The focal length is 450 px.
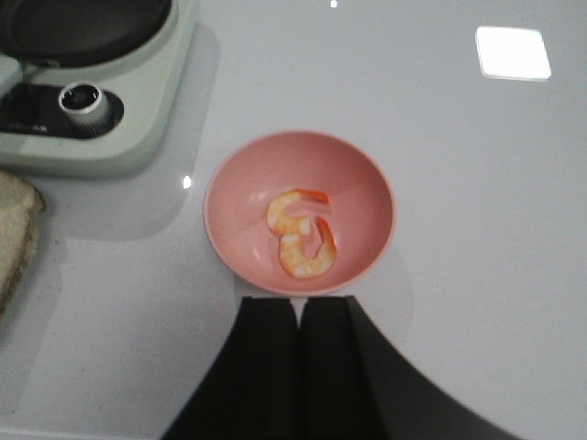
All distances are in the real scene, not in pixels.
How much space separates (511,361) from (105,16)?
43.9 centimetres

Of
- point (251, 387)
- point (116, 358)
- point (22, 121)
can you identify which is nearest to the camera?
point (251, 387)

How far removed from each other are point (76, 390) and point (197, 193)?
0.559 feet

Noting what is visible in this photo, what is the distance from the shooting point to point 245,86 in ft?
1.47

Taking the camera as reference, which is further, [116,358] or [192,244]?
[192,244]

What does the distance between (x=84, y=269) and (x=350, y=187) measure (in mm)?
218

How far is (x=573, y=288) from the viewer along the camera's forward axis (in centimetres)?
35.8

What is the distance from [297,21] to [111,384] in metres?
0.40

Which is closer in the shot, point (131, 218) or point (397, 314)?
point (397, 314)

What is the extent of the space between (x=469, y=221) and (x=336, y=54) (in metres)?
0.22

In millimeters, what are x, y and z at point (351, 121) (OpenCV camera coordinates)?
(58, -84, 430)

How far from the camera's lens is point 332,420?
0.07 metres

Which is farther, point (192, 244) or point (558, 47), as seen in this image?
point (558, 47)

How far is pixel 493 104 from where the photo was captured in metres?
0.45

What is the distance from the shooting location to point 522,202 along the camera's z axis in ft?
1.29

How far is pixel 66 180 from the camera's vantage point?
392 mm

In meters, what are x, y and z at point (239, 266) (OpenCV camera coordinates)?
(-0.036, 0.040, 0.317)

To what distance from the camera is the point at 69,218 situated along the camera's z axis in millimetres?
375

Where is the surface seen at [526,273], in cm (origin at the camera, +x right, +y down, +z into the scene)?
(18.7, 5.1, 36.3)

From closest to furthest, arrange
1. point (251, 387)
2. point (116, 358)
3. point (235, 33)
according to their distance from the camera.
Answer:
point (251, 387)
point (116, 358)
point (235, 33)

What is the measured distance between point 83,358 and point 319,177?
22.1cm

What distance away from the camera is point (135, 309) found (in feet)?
1.12

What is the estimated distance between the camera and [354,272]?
30.8 centimetres
